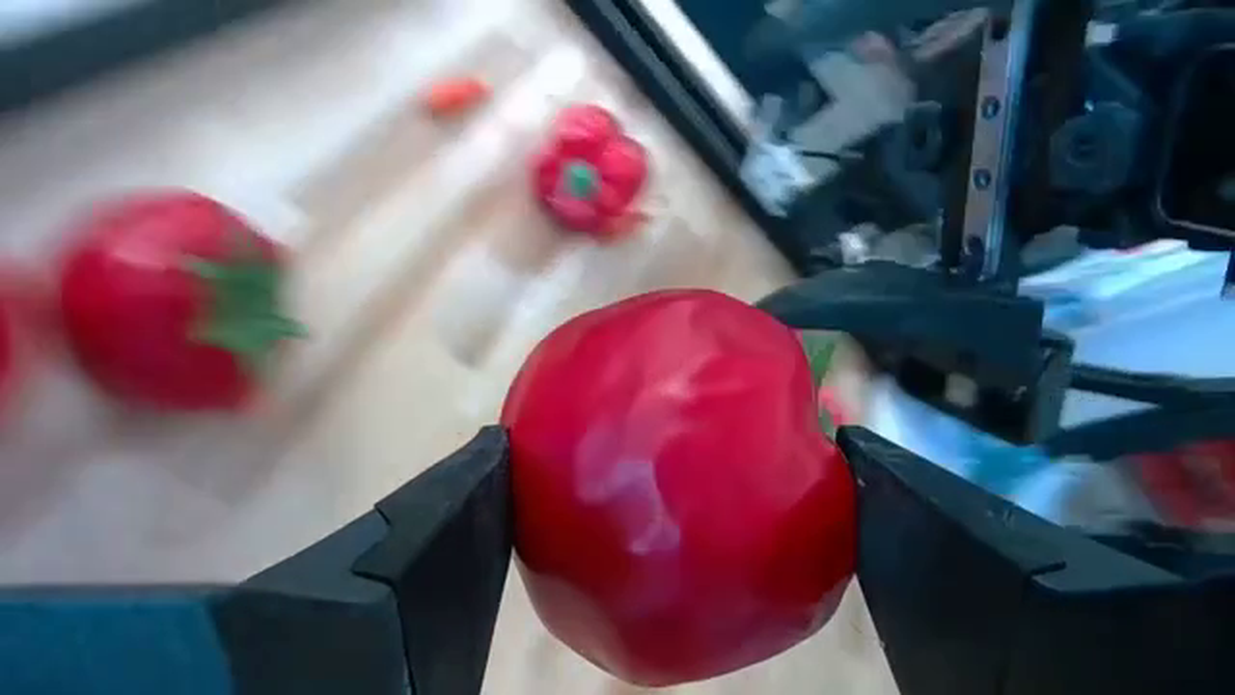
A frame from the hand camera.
Question: How wide does the red bell pepper near (589, 165) measure?
[a] 4.1cm
[b] 6.0cm
Answer: [b] 6.0cm

Question: Out of the red bell pepper near (589, 165) and the round red tomato near (684, 483), which is closer in?
[a] the round red tomato
[b] the red bell pepper
Answer: [a] the round red tomato

